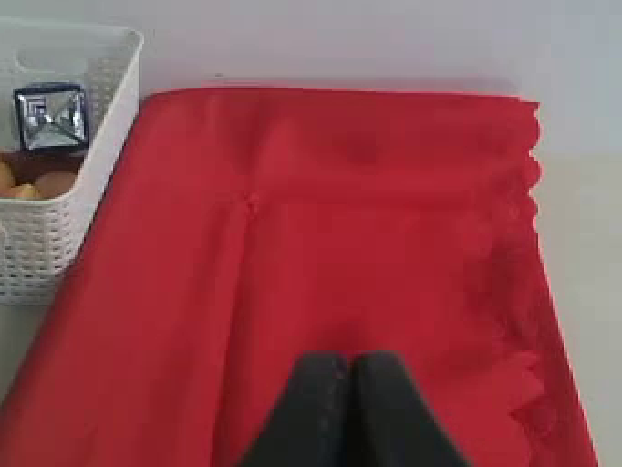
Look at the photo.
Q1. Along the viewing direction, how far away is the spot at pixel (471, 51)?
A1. That's 676 mm.

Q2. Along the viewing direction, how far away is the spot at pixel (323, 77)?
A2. That's 704 mm.

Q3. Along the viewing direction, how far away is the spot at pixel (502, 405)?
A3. That's 491 mm.

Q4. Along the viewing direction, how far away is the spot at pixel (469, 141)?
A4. That's 659 mm.

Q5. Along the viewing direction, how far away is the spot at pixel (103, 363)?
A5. That's 509 mm.

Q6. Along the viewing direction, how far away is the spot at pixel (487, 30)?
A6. That's 662 mm.

